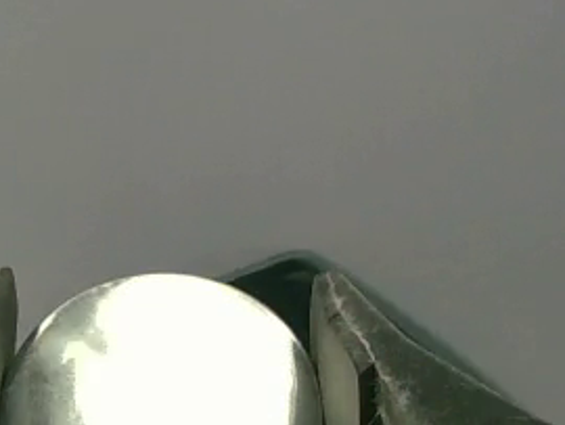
Estimate depth: the spot at pixel <530, 363>. Report lengths in millimetres. Answer in JSON. -> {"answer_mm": 735}
What is the distance between the spot at pixel <530, 363> and the spot at pixel <540, 388>, measured point to point, in millimetres? Answer in JSON. -> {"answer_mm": 32}
What distance separates the spot at pixel <540, 388> from the camera, in millimetres? Answer in JSON. -> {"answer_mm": 750}
What's the camera's distance to the spot at pixel <559, 84>, in millimetres? Answer in JSON. -> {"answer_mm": 623}
Tell me how far into the scene the spot at pixel <555, 55> sits, measured from the camera. Report lengths in millimetres. Answer in JSON. -> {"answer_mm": 612}
i need the depth for the spot at pixel <82, 24>
Report lengths in millimetres. Answer in JSON. -> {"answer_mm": 552}
Tell me the distance from the viewpoint to the spot at pixel <419, 24>. Report lengths in millimetres. Answer in JSON. -> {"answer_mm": 587}
